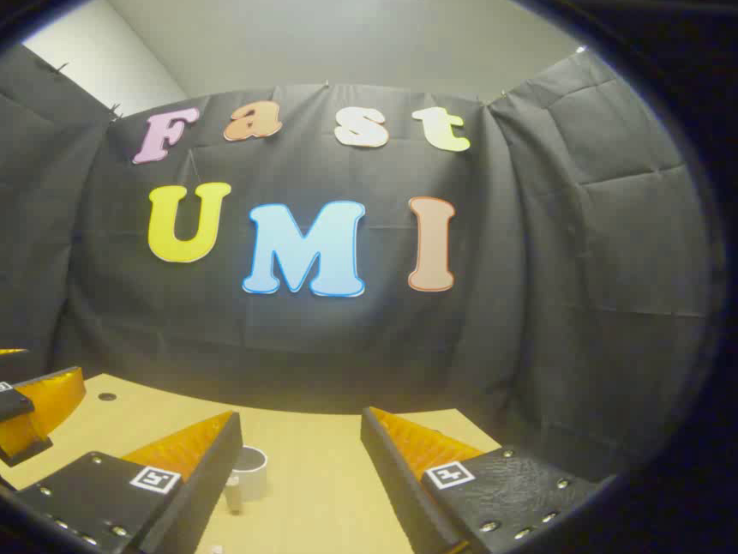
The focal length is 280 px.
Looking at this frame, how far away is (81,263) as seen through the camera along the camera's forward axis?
664mm

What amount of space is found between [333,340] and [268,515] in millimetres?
517

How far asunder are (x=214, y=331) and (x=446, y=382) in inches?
27.12

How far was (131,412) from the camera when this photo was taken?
0.37 metres

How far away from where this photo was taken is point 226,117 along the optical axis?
82.7 cm

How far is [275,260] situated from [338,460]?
0.58 m

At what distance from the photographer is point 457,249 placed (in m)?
0.76

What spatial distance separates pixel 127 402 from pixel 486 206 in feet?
3.74

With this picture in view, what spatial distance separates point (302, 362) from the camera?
2.285 feet

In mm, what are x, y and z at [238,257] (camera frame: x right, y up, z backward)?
(-362, 69, -737)

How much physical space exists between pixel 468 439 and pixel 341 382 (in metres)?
0.38

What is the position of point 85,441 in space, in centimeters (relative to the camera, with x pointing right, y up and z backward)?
(-44.6, -30.7, -19.5)

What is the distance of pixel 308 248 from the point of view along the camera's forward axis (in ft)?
2.44

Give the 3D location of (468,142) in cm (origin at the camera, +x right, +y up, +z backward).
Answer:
(36.7, 51.2, -82.4)

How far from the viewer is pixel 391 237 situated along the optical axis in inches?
29.60

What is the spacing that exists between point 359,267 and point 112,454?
72.3 cm

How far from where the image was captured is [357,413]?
695mm

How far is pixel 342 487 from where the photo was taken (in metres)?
0.32
